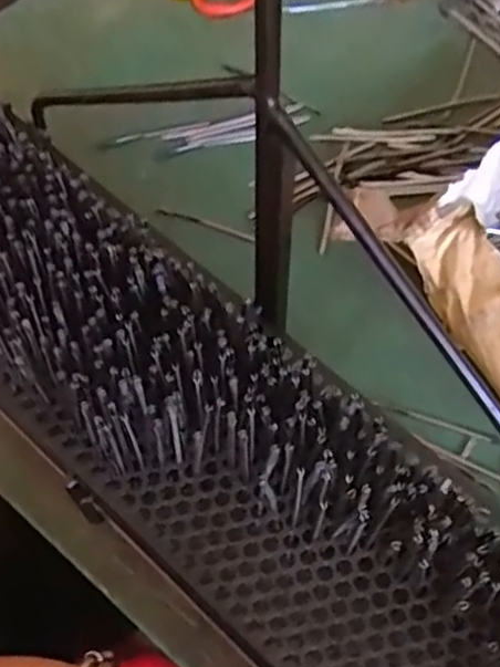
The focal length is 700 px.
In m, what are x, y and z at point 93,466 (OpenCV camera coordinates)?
(-0.086, 0.074, 0.378)

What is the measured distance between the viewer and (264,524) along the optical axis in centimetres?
35.4

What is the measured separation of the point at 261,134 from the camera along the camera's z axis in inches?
12.30

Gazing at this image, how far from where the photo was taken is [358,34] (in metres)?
0.699

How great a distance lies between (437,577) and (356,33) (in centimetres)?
53.7

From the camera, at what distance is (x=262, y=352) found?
36.5 cm

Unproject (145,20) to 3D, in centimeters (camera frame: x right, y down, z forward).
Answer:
(-9.7, -28.7, 70.7)

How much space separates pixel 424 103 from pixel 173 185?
0.226m

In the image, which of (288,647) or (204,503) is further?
(204,503)

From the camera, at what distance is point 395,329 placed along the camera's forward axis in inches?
20.78

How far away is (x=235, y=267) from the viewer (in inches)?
24.41

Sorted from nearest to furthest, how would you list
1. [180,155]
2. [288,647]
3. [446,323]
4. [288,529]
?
[288,647] < [288,529] < [446,323] < [180,155]

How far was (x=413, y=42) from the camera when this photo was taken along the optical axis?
26.76 inches

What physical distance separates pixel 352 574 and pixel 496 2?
566 millimetres

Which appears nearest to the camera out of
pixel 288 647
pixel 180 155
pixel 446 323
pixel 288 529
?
pixel 288 647

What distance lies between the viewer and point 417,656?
0.317 metres

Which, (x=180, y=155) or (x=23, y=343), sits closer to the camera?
(x=23, y=343)

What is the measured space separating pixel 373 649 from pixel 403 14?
58.9 cm

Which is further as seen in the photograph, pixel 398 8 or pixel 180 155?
pixel 398 8

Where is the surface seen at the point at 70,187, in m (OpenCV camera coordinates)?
(-0.104, -0.082, 0.426)

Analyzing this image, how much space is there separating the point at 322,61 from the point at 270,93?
1.373 feet

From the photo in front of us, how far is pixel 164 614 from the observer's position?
0.418 m

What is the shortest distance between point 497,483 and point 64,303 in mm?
296
